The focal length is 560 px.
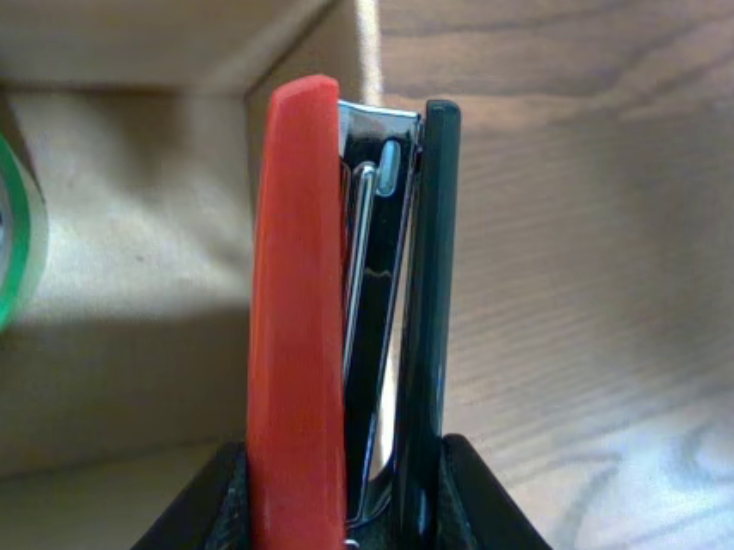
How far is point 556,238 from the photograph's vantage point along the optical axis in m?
0.28

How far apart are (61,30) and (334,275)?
0.367ft

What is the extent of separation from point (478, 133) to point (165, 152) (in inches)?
5.43

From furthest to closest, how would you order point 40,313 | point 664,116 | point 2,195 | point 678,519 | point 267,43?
point 678,519 → point 664,116 → point 40,313 → point 267,43 → point 2,195

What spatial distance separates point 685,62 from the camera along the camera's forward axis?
314mm

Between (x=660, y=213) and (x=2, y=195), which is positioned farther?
(x=660, y=213)

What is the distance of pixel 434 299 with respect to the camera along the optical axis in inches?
3.18

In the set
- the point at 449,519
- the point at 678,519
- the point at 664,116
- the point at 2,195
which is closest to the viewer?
the point at 449,519

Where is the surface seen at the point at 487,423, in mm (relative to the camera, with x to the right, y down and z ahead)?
(56, 70, 265)

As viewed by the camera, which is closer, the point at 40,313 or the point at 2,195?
the point at 2,195

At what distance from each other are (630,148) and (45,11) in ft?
0.90

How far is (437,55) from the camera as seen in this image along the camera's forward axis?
0.802ft

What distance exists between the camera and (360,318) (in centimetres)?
8.2

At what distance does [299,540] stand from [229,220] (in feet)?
0.47

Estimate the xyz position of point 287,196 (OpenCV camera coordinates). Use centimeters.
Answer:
(-1.1, -1.1, 8.0)

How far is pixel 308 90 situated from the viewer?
0.08 m

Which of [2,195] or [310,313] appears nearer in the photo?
[310,313]

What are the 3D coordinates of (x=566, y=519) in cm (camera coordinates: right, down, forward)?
(10.1, 12.5, 29.0)

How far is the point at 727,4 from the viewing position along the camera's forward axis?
0.33 meters

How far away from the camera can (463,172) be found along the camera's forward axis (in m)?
0.25

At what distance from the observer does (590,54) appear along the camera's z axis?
11.15 inches

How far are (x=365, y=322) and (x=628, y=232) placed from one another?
259 millimetres
